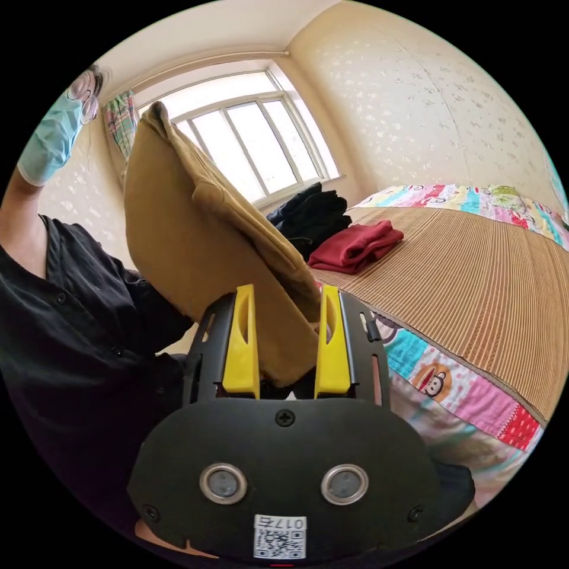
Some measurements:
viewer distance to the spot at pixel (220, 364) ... 6.7 centimeters.
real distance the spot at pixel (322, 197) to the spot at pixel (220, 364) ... 81.7 centimeters.
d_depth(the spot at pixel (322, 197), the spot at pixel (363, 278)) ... 24.2 centimeters.
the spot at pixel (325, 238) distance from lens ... 70.8 centimeters.
